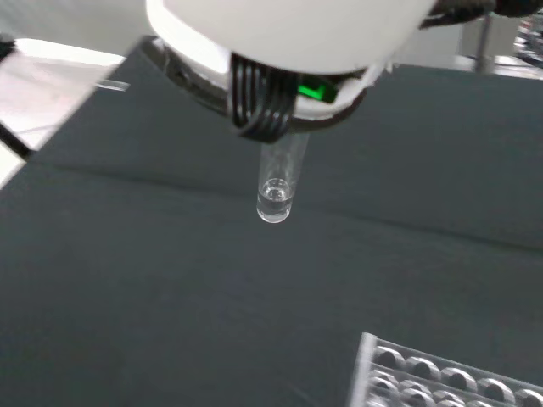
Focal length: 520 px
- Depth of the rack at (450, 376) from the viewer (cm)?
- 42.8 centimetres
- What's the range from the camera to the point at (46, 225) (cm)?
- 56.6 centimetres
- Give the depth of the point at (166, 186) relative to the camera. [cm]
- 60.6 centimetres
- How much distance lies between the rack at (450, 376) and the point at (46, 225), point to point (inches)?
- 17.0 inches
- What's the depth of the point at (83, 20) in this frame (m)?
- 1.475 metres
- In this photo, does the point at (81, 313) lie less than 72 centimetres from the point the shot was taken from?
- yes
